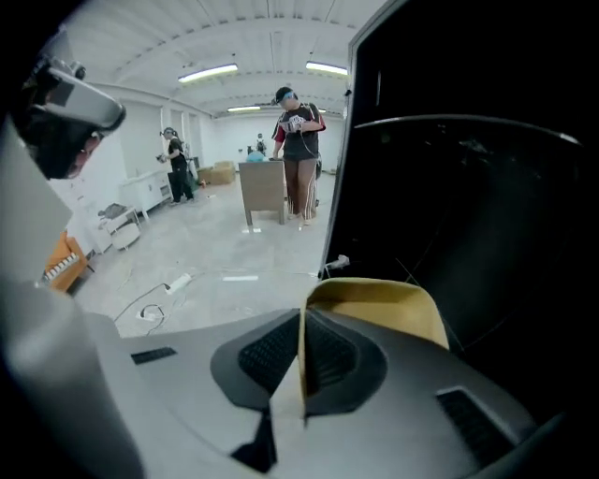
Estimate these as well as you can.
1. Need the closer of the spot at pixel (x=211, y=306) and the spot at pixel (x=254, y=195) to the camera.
the spot at pixel (x=211, y=306)
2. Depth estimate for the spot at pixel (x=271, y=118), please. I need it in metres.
4.19 m
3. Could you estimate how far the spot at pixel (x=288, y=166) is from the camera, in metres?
1.55 m
